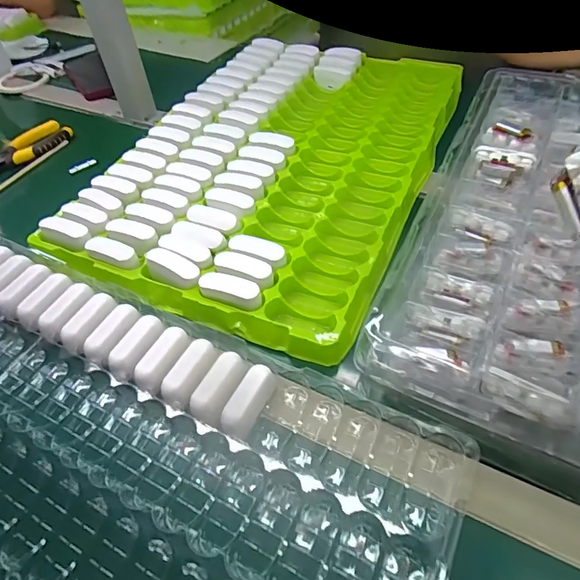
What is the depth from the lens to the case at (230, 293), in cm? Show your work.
Opposite edges: (198, 279), (262, 300)
Real size across the view ≈ 6.7 cm
Apparent size = √((262 - 198)² + (300 - 279)²) = 67 px
Focal length ≈ 440 px
Distance from the camera = focal length × real size / apparent size = 440 × 6.7 / 67 = 44.0 cm
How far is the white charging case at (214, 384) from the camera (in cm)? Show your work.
Opposite edges: (234, 352), (199, 420)
Real size across the view ≈ 6.6 cm
Apparent size = √((234 - 199)² + (420 - 352)²) = 76 px
Distance from the camera = focal length × real size / apparent size = 440 × 6.6 / 76 = 38.2 cm
